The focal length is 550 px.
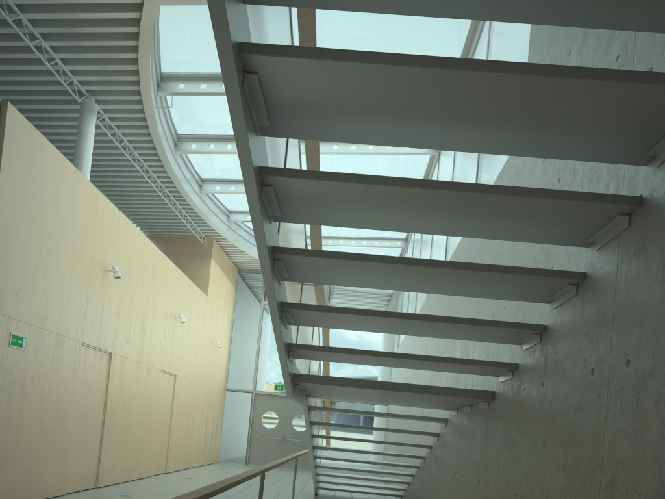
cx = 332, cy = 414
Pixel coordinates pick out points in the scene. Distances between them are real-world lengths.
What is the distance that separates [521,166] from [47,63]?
18.6 feet

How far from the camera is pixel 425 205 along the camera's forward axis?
234cm

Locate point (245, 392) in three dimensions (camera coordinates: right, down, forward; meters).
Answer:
(-2.54, -0.64, 16.05)

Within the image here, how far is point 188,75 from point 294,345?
19.7 ft

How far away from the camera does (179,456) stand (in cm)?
1212

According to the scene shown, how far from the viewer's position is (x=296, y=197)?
2.39m

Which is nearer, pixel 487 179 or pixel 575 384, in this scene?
pixel 575 384

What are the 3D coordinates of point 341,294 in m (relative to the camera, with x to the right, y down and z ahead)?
(0.27, -3.52, 16.09)

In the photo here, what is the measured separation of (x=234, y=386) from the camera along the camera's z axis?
16.1 metres

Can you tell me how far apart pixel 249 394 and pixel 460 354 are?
11.1 metres

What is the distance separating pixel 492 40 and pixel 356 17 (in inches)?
70.1

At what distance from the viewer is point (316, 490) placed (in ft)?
31.9

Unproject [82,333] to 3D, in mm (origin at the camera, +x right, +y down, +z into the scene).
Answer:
(-3324, -1079, 7344)

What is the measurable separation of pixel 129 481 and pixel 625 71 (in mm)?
9135

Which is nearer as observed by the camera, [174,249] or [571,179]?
[571,179]

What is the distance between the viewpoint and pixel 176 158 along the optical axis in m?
9.47

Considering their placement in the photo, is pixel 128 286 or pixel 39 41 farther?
pixel 128 286

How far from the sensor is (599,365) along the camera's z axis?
2404 mm

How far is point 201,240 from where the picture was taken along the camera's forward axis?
43.4 ft

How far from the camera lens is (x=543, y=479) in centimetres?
294

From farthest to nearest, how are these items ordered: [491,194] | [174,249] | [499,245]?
[174,249]
[499,245]
[491,194]

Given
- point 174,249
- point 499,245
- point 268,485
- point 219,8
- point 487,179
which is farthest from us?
point 174,249

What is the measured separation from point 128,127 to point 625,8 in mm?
8202
